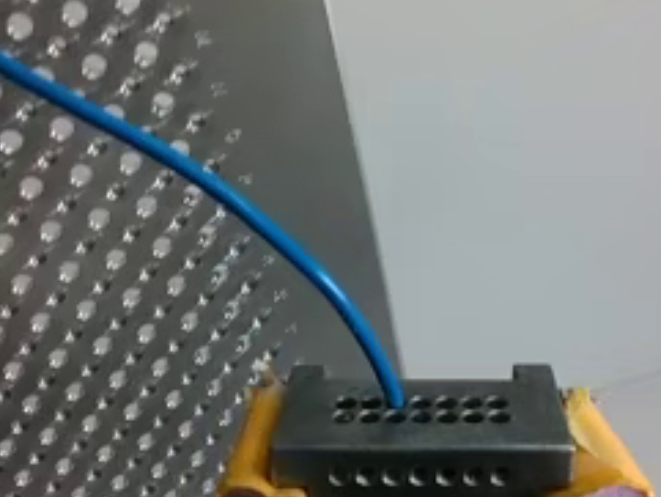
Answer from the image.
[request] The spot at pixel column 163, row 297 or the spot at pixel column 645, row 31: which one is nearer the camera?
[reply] The spot at pixel column 163, row 297.
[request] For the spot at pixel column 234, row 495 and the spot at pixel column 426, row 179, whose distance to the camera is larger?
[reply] The spot at pixel column 426, row 179.
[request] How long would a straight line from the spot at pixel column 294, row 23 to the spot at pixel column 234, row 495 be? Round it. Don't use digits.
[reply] Ten inches.
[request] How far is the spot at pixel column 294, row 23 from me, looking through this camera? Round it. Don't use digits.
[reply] Thirteen inches.
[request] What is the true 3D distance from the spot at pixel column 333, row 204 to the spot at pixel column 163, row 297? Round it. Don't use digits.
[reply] Three inches.
